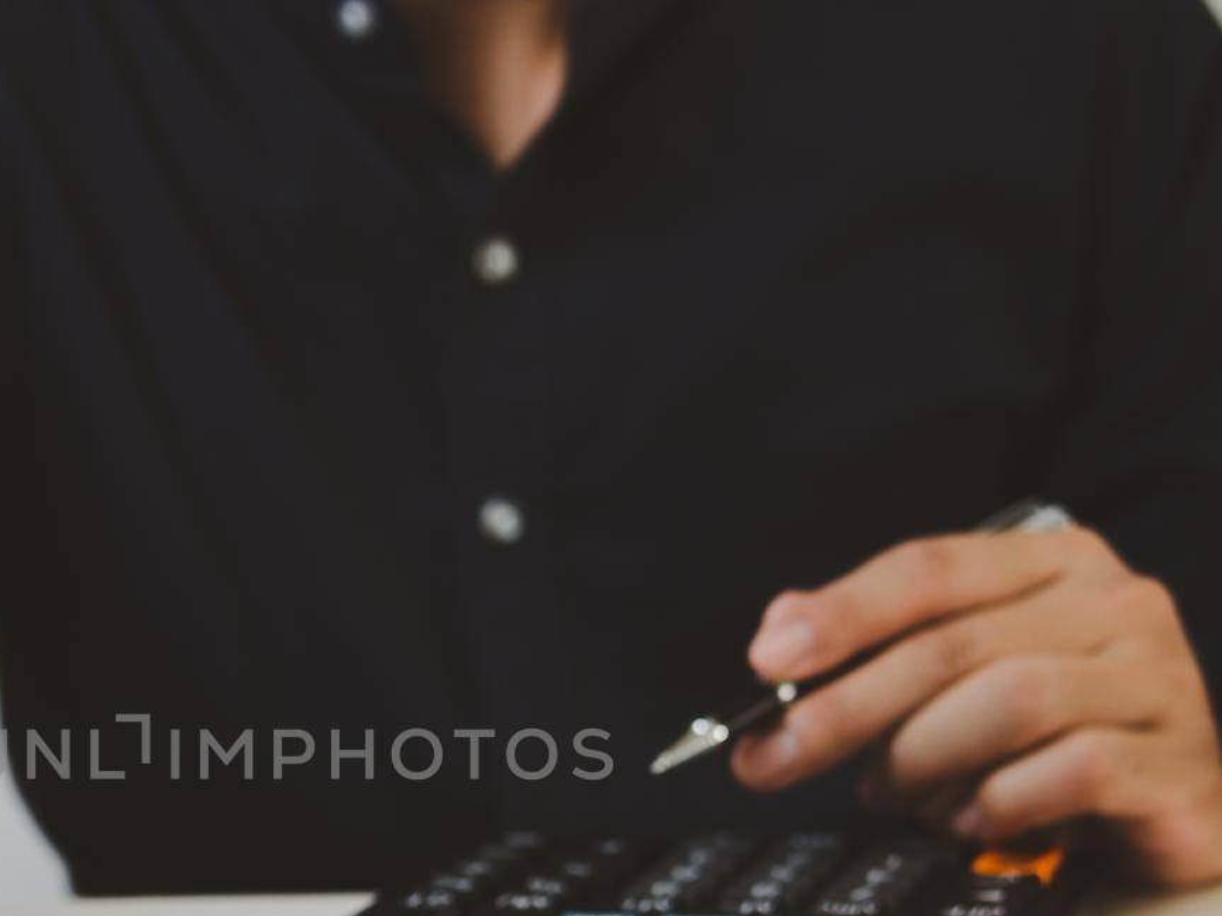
Prompt: distance from camera to the silver pen?
Response: 667mm

Prompt: Estimate the distance from the camera to the surface at 874,367.
Response: 844mm

Prompt: Could you estimate how far the surface at 564,174 is from the camera?
Response: 829mm

Prompt: How far does the surface at 47,701 lie from the point of view of this shot?
Response: 892mm

Prompt: Is the surface at 320,498 less than 1200mm from the camera? (yes/no)
Response: Yes

